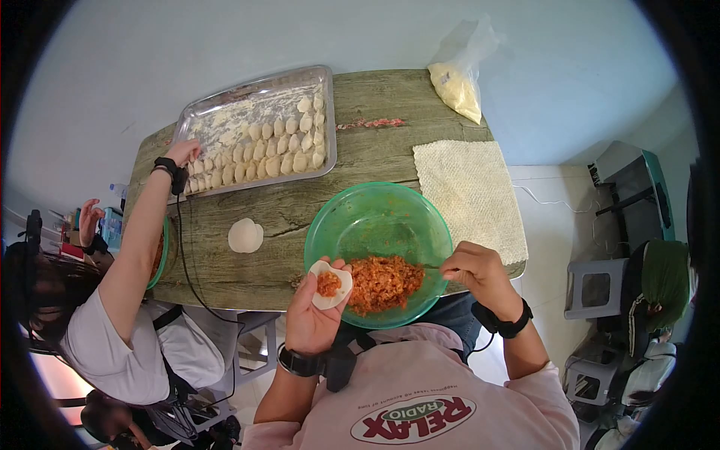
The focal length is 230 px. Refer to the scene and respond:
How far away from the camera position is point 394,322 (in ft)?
1.06

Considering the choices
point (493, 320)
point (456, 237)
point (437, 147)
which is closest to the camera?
point (493, 320)

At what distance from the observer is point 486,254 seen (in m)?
0.26

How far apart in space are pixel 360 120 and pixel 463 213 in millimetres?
311

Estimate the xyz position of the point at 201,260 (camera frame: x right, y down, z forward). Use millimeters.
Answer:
(-364, 105, 449)

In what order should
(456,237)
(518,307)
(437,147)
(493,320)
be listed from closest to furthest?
(518,307) → (493,320) → (456,237) → (437,147)

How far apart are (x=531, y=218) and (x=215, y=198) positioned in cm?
199.2

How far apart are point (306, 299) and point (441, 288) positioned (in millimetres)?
206

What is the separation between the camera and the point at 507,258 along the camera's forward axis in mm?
400

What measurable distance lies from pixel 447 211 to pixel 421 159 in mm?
124

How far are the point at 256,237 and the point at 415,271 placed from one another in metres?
0.32

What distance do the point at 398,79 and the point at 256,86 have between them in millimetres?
397

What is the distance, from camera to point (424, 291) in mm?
358

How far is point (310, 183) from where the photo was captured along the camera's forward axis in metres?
0.47

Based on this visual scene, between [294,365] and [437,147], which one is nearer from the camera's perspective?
[294,365]

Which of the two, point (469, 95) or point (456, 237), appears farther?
point (469, 95)

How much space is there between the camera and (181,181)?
42.2 centimetres

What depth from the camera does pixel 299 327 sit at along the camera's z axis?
0.26m

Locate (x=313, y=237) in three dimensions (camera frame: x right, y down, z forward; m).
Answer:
(-0.068, 0.035, 0.370)

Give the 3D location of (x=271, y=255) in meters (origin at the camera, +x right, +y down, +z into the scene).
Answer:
(-0.169, 0.081, 0.441)

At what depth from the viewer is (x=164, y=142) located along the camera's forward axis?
0.55m

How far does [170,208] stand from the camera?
486 mm
